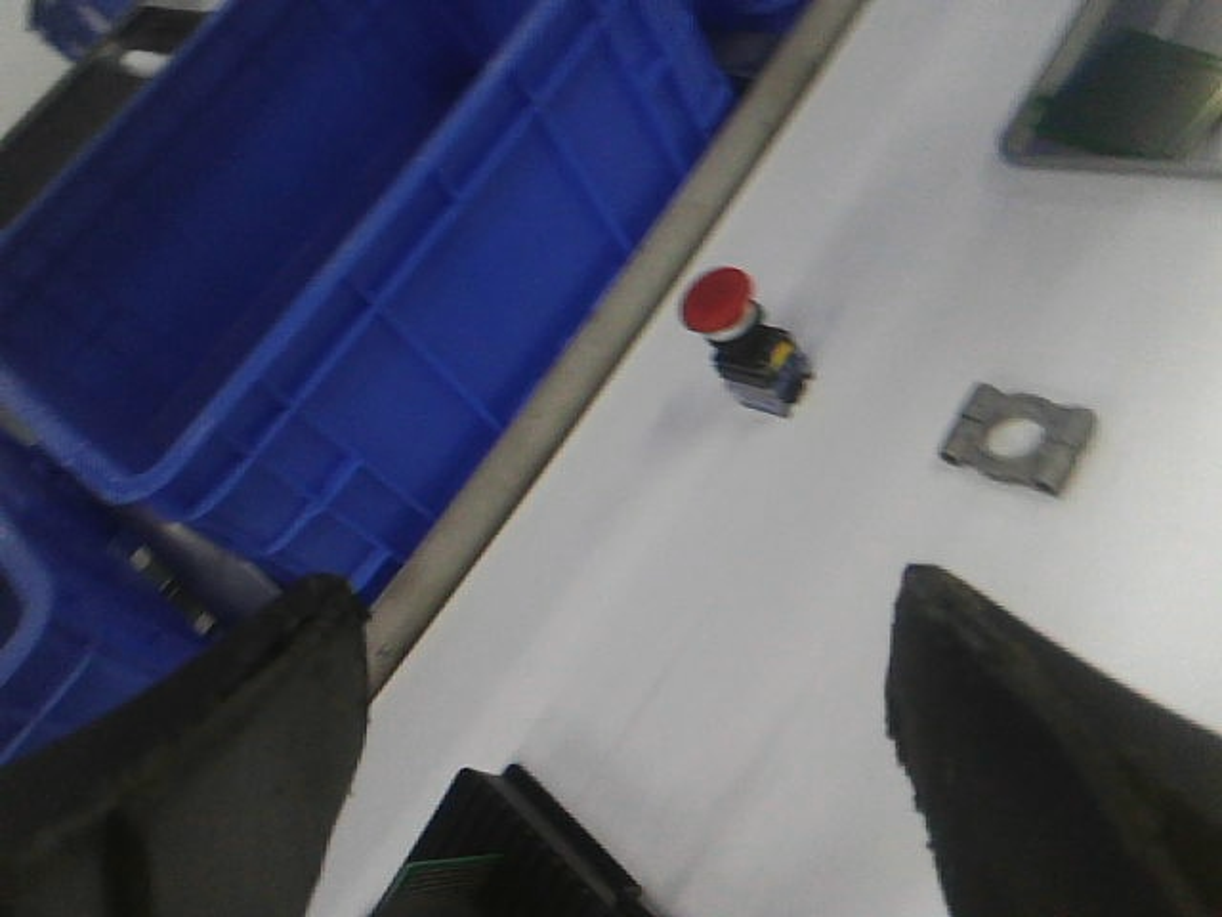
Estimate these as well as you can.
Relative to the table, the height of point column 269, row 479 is 12.9 centimetres.
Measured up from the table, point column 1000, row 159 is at 0.0 centimetres.
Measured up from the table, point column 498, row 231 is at 11.7 centimetres.
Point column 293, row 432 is 13.6 centimetres above the table.
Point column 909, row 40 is 0.0 centimetres above the table.
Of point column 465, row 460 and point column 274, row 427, point column 274, row 427 is higher.
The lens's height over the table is 34.9 centimetres.
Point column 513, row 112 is 15.6 centimetres above the table.
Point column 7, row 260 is 20.6 centimetres above the table.
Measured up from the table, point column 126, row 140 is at 20.3 centimetres.
